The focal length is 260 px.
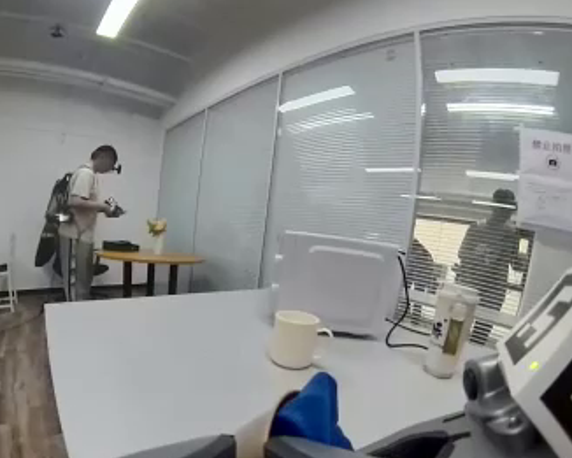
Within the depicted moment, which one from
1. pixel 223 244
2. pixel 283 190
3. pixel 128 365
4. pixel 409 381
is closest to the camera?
pixel 128 365

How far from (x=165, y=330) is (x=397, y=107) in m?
1.763

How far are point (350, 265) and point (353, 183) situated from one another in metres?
1.180

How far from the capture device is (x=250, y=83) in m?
2.530

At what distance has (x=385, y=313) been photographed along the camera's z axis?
666mm

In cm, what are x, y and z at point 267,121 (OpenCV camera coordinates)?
(-14.3, -93.9, 234.2)

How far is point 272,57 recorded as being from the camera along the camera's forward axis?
94.03 inches

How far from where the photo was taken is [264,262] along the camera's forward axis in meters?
2.129

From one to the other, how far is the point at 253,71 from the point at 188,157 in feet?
4.139

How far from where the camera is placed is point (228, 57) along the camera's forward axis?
2.849 metres

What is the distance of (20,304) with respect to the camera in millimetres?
1997

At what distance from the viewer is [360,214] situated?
1.674 meters

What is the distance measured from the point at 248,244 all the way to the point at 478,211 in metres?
1.669

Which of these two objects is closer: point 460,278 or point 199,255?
point 460,278

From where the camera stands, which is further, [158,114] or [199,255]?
[158,114]

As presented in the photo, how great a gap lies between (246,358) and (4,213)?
361.5 centimetres

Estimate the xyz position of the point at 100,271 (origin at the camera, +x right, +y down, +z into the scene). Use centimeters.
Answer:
(-210.7, 39.0, 255.0)

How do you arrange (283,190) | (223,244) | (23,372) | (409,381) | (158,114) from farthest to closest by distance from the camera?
1. (158,114)
2. (223,244)
3. (283,190)
4. (23,372)
5. (409,381)

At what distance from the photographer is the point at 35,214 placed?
2405 mm

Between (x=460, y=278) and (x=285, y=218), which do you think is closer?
(x=460, y=278)

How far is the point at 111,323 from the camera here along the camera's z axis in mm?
486

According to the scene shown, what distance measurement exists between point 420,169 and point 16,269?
401.1 centimetres

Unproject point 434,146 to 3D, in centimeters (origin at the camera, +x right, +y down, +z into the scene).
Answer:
(82.5, -48.5, 145.7)
